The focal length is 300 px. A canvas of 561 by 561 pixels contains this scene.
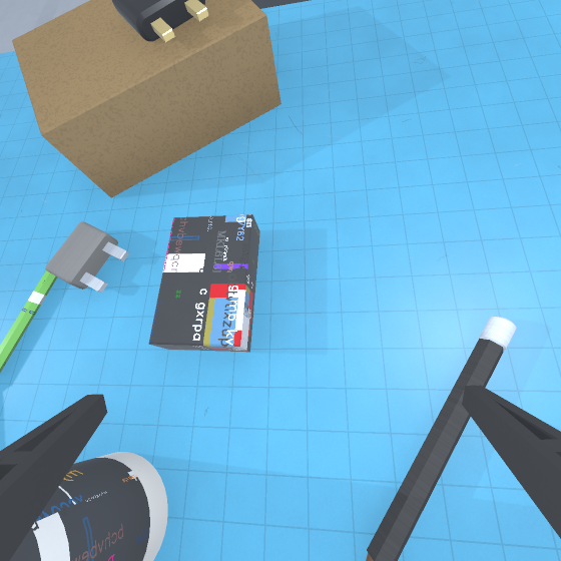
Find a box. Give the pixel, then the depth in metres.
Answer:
(207,285), 0.152 metres

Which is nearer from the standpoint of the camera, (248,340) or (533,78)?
(248,340)

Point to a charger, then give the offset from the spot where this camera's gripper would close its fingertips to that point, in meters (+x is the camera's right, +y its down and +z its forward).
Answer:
[84, 256], offset (-0.116, -0.048, 0.090)

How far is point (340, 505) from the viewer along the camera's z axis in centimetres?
12.9

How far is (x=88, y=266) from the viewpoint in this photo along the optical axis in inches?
7.11

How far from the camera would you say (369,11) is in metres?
0.238

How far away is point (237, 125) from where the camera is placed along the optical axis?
0.213 metres

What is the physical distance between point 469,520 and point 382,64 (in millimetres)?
269

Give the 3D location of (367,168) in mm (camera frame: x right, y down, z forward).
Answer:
(54, -69, 187)

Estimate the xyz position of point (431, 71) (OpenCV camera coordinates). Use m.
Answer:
(0.104, -0.144, 0.207)

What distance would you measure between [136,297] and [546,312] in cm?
21.6

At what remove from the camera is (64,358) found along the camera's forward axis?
0.173 metres

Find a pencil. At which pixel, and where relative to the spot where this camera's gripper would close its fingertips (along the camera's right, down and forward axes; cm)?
(438,445), offset (6.4, 3.3, 3.6)

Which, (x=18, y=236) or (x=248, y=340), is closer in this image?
(x=248, y=340)

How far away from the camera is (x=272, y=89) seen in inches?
8.01

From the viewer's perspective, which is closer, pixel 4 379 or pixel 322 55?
pixel 4 379

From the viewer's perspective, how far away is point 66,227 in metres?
0.207

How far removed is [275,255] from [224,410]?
3.41 inches

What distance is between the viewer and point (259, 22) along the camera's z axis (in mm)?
166

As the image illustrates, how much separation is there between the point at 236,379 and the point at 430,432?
9.1 cm

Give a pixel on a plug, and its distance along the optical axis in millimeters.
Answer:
[159,15], 162 millimeters
